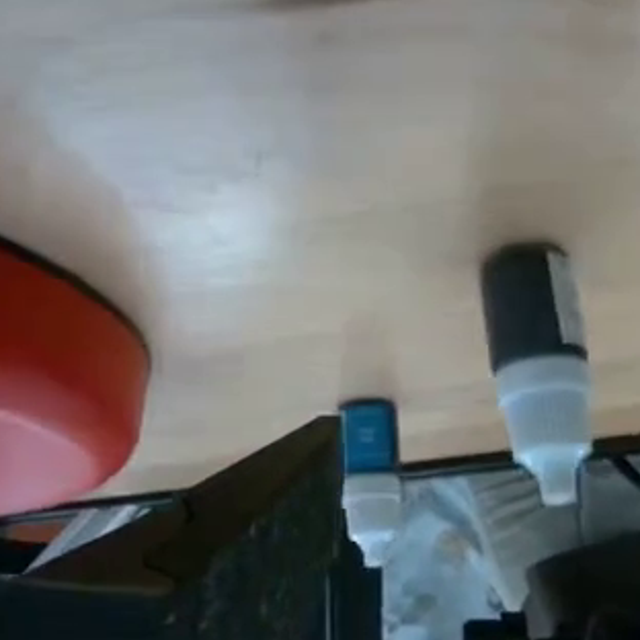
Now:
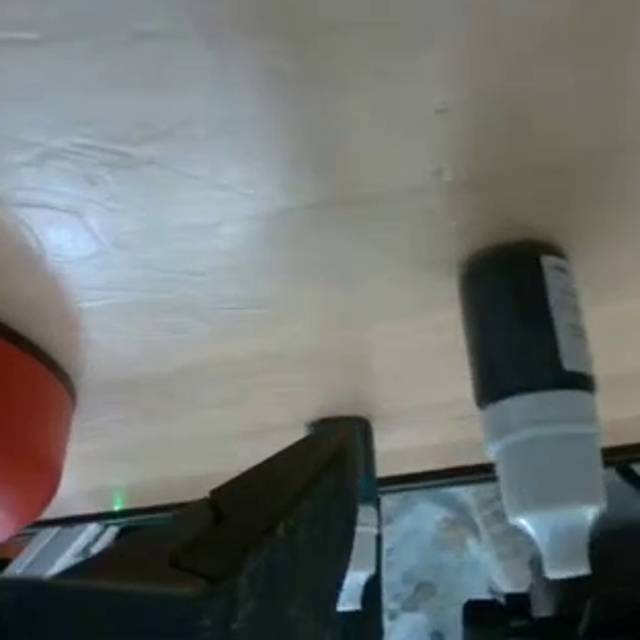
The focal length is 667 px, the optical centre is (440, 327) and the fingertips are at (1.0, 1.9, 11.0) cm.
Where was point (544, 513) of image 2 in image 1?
[542, 448]
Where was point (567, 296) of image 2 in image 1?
[567, 285]
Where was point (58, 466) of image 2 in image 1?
[136, 430]
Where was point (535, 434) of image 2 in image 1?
[538, 390]
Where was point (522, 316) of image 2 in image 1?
[529, 298]
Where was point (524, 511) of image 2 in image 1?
[527, 448]
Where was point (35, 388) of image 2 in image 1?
[126, 357]
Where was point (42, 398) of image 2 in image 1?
[129, 366]
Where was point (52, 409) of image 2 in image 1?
[137, 375]
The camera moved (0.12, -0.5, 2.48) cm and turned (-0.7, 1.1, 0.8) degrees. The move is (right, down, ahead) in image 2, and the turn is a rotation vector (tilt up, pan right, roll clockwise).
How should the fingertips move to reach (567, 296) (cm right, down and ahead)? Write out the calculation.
In image 1: (567, 285)
Lens distortion: small
With the camera's turn undone = (567, 285) rotated by (0.7, -1.1, -0.8) degrees = (553, 275)
Parallax in y = 275 - 296 = -21 px
Pixels from centre = 275 - 327 = -52 px
Depth = (focal length * move down - pixels from centre * move ahead) / parallax = (667 * (-0.5) - (-52) * 2.48) / (-21) = (-333.5 - (-128.96)) / (-21) = -204.54 / (-21) = 9.7 cm
Right of the camera = (x - centre x) * depth / focal length = (567 - 440) * 9.7 / 667 = 1.8 cm
Down from the camera = (y - centre y) * depth / focal length = (296 - 327) * 9.7 / 667 = -0.5 cm
Offset = (right, down, depth) - fingertips = (1.8, -0.5, 9.7) - (1.0, 1.9, 11.0) = (0.8, -2.4, -1.3) cm
Between the fingers? no
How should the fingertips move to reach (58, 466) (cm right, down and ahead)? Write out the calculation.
In image 1: (136, 430)
Lens distortion: small
With the camera's turn undone = (136, 430) rotated by (0.7, -1.1, -0.8) degrees = (122, 427)
Parallax in x = 122 - 58 = 64 px
Pixels from centre = 122 - 440 = -318 px
Depth = (focal length * move right - pixels from centre * move ahead) / parallax = (667 * 0.12 - (-318) * 2.48) / 64 = (80.04 - (-788.64)) / 64 = 868.68 / 64 = 13.6 cm
Right of the camera = (x - centre x) * depth / focal length = (58 - 440) * 13.6 / 667 = -7.8 cm
Down from the camera = (y - centre y) * depth / focal length = (466 - 327) * 13.6 / 667 = 2.8 cm
Offset = (right, down, depth) - fingertips = (-7.8, 2.8, 13.6) - (1.0, 1.9, 11.0) = (-8.8, 0.9, 2.6) cm
Between the fingers? no
